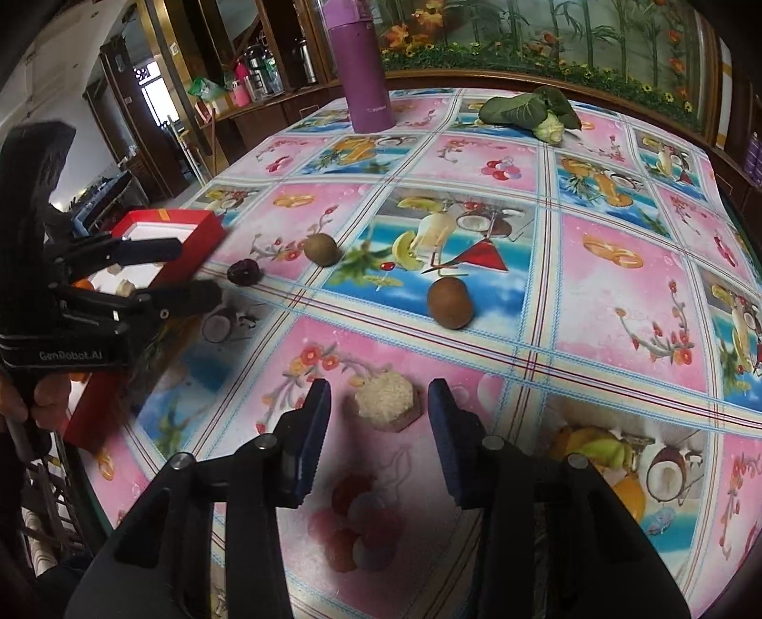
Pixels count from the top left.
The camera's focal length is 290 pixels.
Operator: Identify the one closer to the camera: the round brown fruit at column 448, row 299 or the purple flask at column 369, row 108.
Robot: the round brown fruit
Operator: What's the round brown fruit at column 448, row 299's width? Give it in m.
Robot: 0.021 m
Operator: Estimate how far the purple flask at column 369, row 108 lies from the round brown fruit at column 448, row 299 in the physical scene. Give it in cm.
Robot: 34.5 cm
